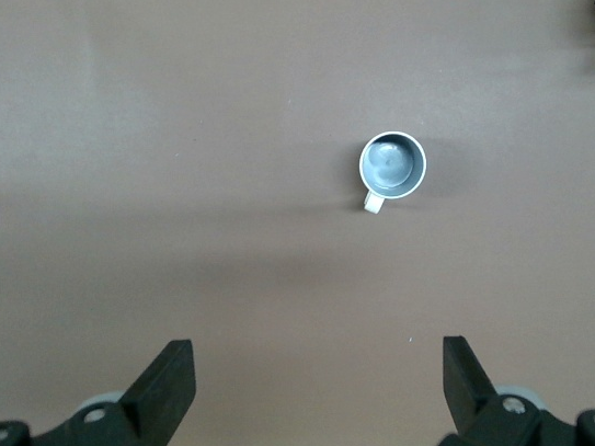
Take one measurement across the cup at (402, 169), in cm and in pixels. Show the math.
Physical size: about 9.0 cm
Endpoints: (361, 175), (425, 167)
Size in pixels = sqrt((425 - 361)^2 + (175 - 167)^2) = 64 px
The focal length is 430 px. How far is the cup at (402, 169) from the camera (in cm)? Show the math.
Depth = focal length * physical size / size in pixels = 430 * 9.0 / 64 = 60.5 cm
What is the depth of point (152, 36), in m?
0.616
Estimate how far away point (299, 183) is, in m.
0.627
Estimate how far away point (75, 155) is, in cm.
63.9
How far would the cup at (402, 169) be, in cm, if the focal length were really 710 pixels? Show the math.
Depth = focal length * physical size / size in pixels = 710 * 9.0 / 64 = 99.8 cm
